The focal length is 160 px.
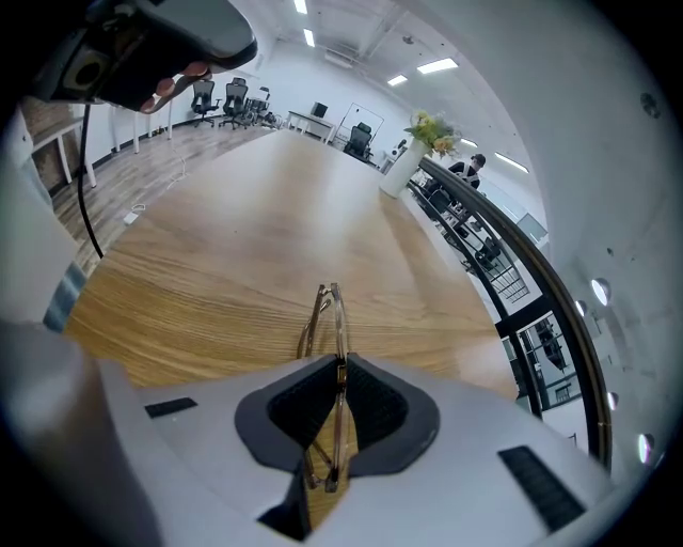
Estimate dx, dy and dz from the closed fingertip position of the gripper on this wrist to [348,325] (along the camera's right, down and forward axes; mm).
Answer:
(13, 0, 56)

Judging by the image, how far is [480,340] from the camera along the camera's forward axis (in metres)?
0.284

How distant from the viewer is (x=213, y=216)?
160 millimetres

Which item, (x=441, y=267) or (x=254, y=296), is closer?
(x=254, y=296)

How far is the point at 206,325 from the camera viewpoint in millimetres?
100

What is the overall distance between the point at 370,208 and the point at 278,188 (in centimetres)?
23.5

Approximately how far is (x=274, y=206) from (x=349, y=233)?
0.128m

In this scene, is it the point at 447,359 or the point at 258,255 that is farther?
the point at 447,359

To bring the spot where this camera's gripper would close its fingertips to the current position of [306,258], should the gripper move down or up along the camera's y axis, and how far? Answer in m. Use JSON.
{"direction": "up", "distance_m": 0.073}

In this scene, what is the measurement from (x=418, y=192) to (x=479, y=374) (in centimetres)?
110.2

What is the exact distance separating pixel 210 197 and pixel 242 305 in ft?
0.567

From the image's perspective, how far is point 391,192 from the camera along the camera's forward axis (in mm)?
595

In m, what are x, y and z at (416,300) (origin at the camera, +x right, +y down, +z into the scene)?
(0.121, 0.043, 0.246)

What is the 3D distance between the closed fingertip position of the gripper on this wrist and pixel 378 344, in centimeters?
7.7

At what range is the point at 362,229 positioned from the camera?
30.4 cm

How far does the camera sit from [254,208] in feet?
0.657

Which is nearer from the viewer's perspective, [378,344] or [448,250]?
[378,344]

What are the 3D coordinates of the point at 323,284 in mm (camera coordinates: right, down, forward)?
(-21, 12, 179)

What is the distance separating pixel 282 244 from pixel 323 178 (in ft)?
0.955

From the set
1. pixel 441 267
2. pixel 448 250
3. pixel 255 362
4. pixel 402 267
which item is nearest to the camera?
pixel 255 362

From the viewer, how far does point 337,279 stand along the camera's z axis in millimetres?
194

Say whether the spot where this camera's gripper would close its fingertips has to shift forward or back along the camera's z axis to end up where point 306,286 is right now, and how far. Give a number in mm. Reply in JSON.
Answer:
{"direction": "forward", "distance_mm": 61}

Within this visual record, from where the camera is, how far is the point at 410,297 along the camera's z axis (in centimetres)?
24.3

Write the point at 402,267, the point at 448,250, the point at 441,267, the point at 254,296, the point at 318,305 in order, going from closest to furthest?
the point at 254,296 < the point at 318,305 < the point at 402,267 < the point at 441,267 < the point at 448,250

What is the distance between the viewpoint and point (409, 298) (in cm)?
24.0

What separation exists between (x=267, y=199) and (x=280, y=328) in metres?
0.202

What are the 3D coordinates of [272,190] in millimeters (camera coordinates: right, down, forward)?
(-120, -144, 247)
